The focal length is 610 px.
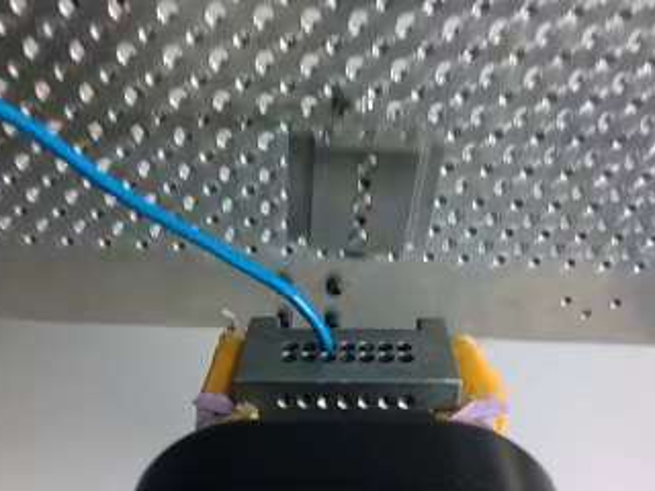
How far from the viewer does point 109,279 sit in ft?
1.183

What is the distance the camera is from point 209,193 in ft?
1.053

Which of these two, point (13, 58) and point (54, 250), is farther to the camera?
point (54, 250)

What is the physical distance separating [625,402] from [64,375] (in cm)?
41.5

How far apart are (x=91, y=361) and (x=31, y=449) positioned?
0.137 meters

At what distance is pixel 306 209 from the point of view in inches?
7.32

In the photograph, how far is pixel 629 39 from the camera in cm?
26.4

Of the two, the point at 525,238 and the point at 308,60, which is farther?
the point at 525,238

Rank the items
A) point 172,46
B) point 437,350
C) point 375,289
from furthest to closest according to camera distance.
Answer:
point 375,289 > point 172,46 > point 437,350

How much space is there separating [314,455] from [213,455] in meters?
0.013

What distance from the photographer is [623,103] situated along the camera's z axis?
283 millimetres

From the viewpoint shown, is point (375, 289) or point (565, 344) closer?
point (375, 289)

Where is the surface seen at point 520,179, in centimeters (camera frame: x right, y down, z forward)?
(9.8, -3.4, 31.0)

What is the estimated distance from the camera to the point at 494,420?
11.6 centimetres

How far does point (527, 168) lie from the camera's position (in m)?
0.307

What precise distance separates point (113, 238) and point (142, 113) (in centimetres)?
8.1

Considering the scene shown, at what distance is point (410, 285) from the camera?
359mm

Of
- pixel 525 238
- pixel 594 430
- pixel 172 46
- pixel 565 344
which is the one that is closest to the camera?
pixel 172 46

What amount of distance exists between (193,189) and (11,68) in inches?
3.76

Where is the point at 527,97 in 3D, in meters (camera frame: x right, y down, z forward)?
(0.091, -0.068, 0.282)

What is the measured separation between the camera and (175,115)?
29.2 cm

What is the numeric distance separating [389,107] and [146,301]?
18.9cm

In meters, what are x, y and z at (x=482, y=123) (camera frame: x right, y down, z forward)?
(0.073, -0.057, 0.291)
